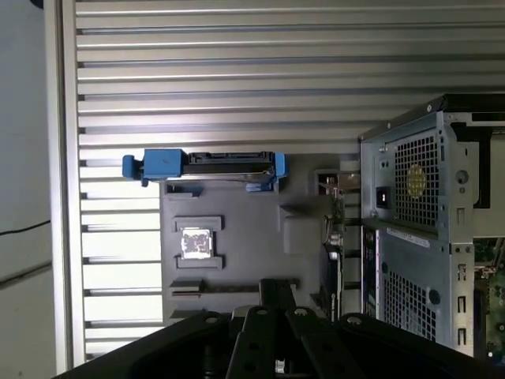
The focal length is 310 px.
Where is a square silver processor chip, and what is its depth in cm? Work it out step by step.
Position in the image: (197, 240)
Endpoints: (181, 243), (211, 243)
Size in pixels = 211 - 181 = 30 px
Actual size ≈ 3.5 cm
Depth = focal length * actual size / size in pixels = 310 * 3.5 / 30 = 36.2 cm
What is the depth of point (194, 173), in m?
0.222
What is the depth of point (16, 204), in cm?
117.9
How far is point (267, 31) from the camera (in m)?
0.374
